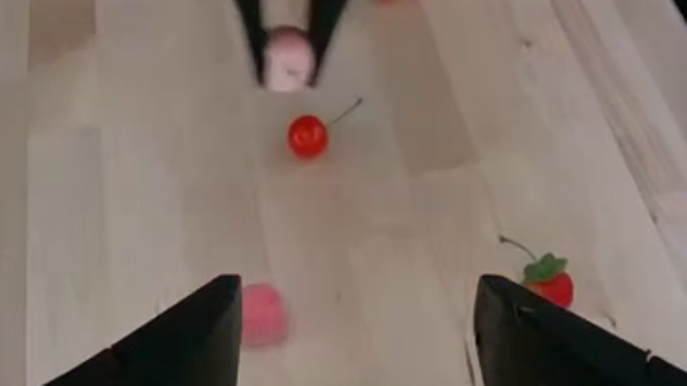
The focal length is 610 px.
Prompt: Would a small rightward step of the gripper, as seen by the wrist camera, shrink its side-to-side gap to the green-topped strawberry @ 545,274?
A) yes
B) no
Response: A

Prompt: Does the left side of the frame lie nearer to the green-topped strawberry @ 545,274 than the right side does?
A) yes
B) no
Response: B

